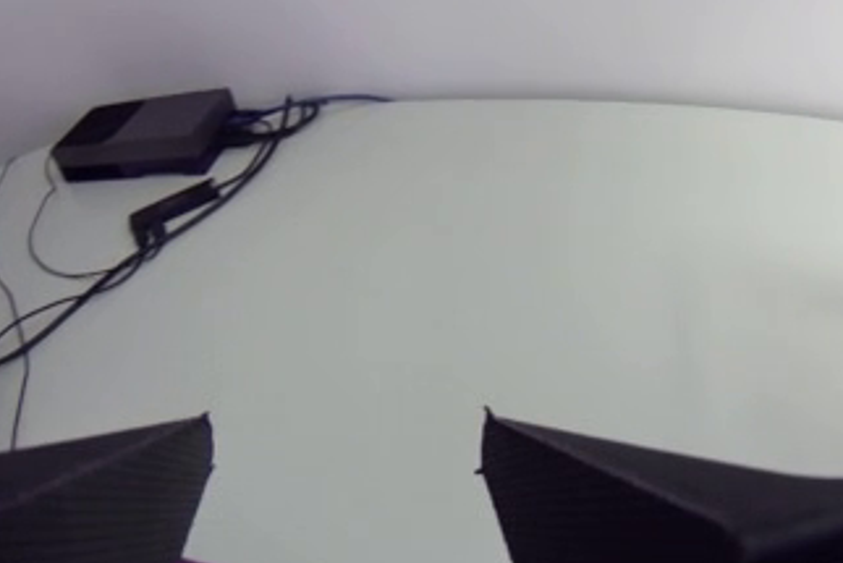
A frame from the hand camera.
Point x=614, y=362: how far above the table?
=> Measured up from the table, point x=614, y=362 is at 0.0 cm.
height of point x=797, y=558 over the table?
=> Measured up from the table, point x=797, y=558 is at 29.5 cm.
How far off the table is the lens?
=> The camera is 34.8 cm above the table.
